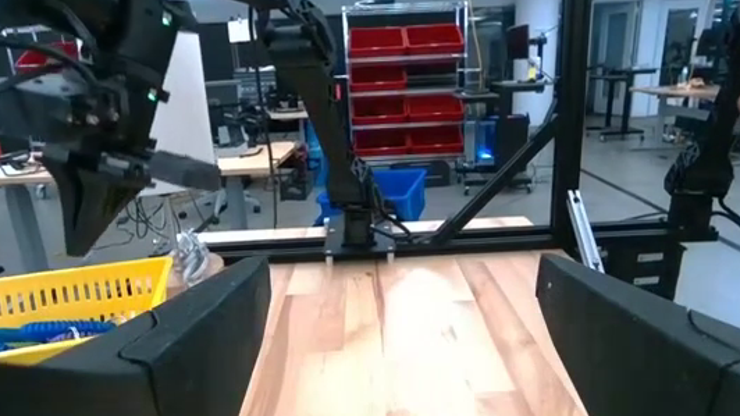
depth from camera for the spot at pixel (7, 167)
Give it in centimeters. roughly 207.9 centimeters
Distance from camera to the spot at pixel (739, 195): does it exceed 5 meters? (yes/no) no
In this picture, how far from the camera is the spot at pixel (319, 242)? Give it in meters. roughly 0.828 meters
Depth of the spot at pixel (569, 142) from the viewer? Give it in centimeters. roughly 74.3 centimeters
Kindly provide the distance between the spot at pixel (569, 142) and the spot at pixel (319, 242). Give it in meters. roughly 0.465 meters
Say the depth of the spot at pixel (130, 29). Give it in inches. roughly 12.9 inches
